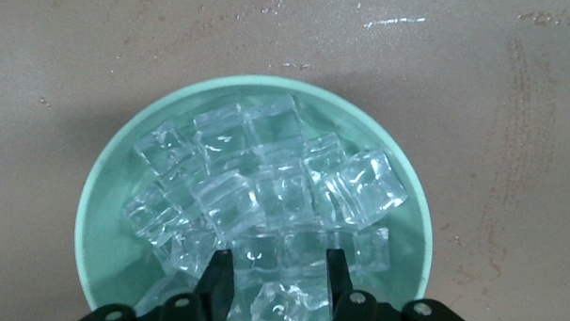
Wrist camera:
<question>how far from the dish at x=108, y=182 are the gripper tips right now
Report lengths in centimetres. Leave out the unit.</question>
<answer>8.0</answer>
